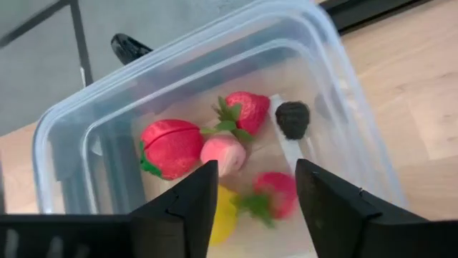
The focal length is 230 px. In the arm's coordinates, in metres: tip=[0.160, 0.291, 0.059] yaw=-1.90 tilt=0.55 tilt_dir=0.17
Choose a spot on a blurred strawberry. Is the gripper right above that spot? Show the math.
Blurred strawberry: pixel (275, 195)
Where the gripper would land: (272, 167)
Gap right in the picture ≈ 0.003 m
Gap up in the picture ≈ -0.019 m
Picture right, in the arm's axes = (cos(yaw), sin(yaw)) = (cos(-1.90), sin(-1.90)) = (-0.323, -0.946)
Picture up, in the arm's axes = (-sin(yaw), cos(yaw)) = (0.946, -0.323)
Move = gap right * picture right + gap up * picture up = 0.003 * (-0.323, -0.946) + (-0.019) * (0.946, -0.323) = (-0.019, 0.003) m
Goal = tip + move = (0.160, 0.291) + (-0.019, 0.003) = (0.141, 0.294) m
Distance to move = sqrt((-0.019)^2 + 0.003^2) = 0.019 m
Lined up (within 0.02 m)? 0.019 < 0.02, so yes
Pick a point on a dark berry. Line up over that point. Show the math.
Dark berry: pixel (293, 117)
Where the gripper would land: (272, 167)
Gap right in the picture ≈ 0.017 m
Gap up in the picture ≈ 0.036 m
Picture right, in the arm's axes = (cos(yaw), sin(yaw)) = (cos(-1.90), sin(-1.90)) = (-0.323, -0.946)
Picture up, in the arm's axes = (-sin(yaw), cos(yaw)) = (0.946, -0.323)
Move = gap right * picture right + gap up * picture up = 0.017 * (-0.323, -0.946) + 0.036 * (0.946, -0.323) = (0.029, -0.028) m
Goal = tip + move = (0.160, 0.291) + (0.029, -0.028) = (0.189, 0.263) m
Distance to move = sqrt(0.029^2 + (-0.028)^2) = 0.040 m
Lined up before the move (within 0.02 m)? 0.040 >= 0.02, so no
